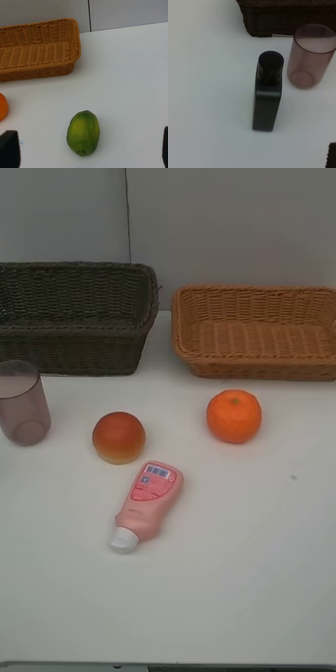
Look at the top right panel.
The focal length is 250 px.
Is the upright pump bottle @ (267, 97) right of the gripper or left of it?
right
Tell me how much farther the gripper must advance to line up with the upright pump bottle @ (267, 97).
about 18.4 centimeters
